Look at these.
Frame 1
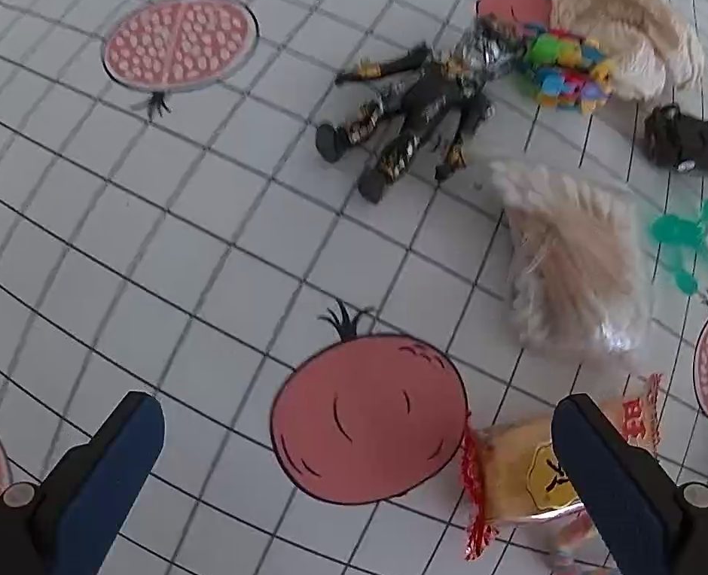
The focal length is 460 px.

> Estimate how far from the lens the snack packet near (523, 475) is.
That's 0.151 meters.
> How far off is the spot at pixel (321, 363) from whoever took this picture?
Somewhere near 0.169 meters.
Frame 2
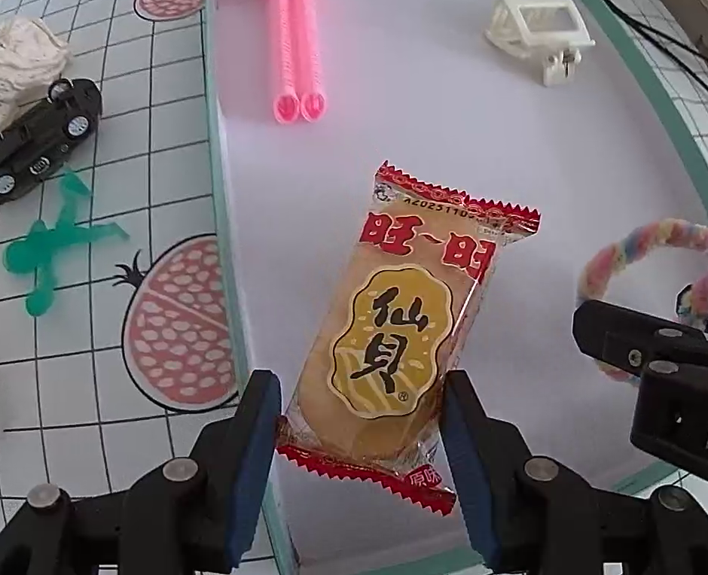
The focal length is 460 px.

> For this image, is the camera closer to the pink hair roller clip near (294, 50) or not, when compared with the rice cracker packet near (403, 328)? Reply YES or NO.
NO
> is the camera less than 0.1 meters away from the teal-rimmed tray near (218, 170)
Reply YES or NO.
NO
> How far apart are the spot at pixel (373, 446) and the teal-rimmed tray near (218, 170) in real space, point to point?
Straight line: 0.126 meters.
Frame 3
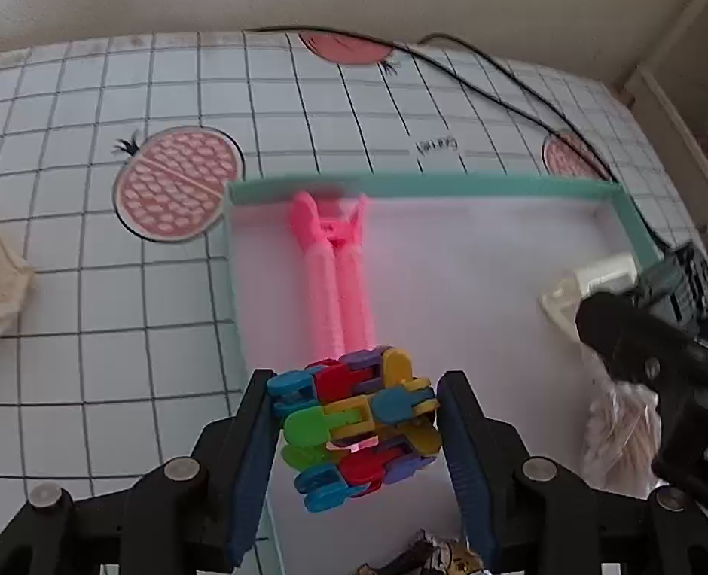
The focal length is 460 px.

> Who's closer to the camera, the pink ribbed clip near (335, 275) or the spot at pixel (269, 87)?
Going with the pink ribbed clip near (335, 275).
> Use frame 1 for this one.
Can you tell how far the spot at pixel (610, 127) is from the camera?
About 0.212 meters.
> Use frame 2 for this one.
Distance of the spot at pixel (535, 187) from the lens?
About 0.200 meters from the camera.
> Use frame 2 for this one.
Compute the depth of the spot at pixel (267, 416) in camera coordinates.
Depth: 0.106 meters.
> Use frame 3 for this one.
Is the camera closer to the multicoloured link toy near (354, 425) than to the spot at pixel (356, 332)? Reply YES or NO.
YES
